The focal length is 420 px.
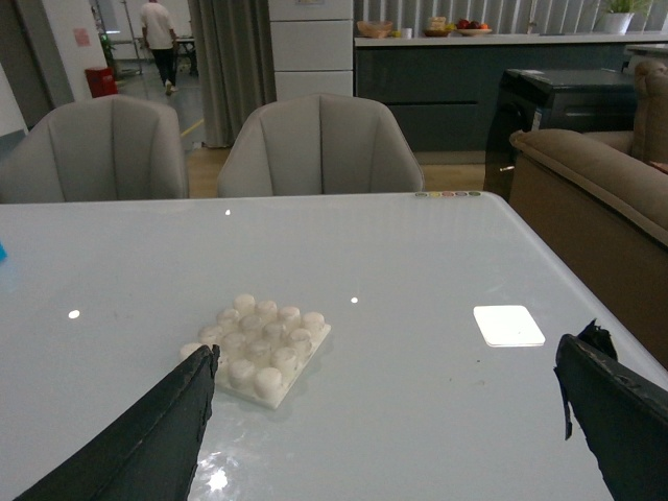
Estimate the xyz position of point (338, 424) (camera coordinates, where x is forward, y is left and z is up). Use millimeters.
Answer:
(393, -4, -160)

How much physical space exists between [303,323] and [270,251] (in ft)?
0.694

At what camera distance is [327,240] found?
72.5 centimetres

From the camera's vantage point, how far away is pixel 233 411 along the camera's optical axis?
40.3cm

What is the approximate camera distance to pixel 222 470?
0.354m

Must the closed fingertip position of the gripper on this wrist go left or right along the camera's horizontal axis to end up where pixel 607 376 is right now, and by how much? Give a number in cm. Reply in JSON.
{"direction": "right", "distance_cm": 4.6}

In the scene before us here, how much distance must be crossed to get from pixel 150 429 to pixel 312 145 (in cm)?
98.0

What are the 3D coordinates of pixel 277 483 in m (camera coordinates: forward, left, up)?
(0.344, 0.048, -0.190)

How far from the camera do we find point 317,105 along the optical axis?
39.56 inches

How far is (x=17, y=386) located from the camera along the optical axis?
421 millimetres

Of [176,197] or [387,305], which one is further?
[176,197]

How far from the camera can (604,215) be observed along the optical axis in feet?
3.746

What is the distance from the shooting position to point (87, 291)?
59.0 cm

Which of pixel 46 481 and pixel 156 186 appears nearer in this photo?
pixel 46 481

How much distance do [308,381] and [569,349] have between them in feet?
1.212

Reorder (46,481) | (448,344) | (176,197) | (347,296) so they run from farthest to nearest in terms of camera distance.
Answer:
(176,197) > (347,296) > (448,344) > (46,481)

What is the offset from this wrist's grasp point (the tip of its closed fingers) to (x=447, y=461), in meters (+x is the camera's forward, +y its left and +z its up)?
(0.259, -0.090, -0.157)

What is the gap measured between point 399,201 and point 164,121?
0.580 meters

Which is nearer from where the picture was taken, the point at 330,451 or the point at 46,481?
the point at 46,481

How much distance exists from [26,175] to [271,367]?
0.923m

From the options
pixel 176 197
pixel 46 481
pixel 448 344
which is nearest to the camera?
pixel 46 481

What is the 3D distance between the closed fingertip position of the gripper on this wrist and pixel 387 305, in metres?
0.463

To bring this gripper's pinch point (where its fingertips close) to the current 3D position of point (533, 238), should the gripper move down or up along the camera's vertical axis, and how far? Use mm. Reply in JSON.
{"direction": "up", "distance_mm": 52}

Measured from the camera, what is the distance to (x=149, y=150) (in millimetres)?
973

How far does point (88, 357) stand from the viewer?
462 millimetres

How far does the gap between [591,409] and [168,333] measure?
49.0 centimetres

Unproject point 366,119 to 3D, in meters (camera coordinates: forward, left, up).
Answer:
(0.993, -0.077, 0.326)
